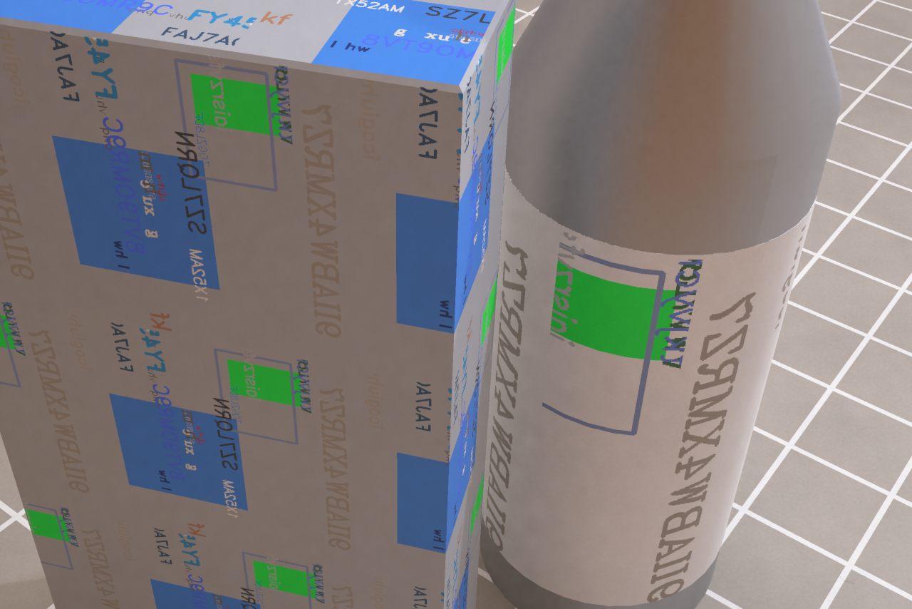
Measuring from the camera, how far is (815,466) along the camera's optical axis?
0.35 metres

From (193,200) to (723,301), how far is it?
0.11 metres

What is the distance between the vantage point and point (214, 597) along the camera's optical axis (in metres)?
0.25

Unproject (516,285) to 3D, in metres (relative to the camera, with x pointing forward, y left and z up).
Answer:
(0.248, -0.013, 0.004)

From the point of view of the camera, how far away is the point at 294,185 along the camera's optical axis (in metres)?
0.18

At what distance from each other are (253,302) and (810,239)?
29.6cm

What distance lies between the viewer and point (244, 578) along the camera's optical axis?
0.24 meters

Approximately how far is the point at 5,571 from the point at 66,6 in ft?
0.62

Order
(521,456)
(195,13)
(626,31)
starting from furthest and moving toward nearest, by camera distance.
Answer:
(521,456) > (626,31) > (195,13)

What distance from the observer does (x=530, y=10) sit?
57.8 cm

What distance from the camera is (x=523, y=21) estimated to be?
1.865 ft

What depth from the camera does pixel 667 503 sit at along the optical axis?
26.8cm

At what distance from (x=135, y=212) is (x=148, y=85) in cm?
2.5

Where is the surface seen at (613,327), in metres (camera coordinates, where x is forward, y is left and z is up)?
(0.235, -0.032, -0.005)

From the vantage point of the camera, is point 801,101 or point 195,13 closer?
point 195,13

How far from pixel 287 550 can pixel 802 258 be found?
0.26 metres

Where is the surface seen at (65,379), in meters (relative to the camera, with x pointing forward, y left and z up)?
(0.217, 0.072, -0.014)

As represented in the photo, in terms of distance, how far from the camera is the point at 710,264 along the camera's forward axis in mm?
223

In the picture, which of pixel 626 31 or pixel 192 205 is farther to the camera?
pixel 626 31

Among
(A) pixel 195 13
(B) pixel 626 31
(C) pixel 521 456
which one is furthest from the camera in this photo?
(C) pixel 521 456

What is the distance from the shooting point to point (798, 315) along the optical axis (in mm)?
403

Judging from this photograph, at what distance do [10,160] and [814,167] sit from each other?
144mm
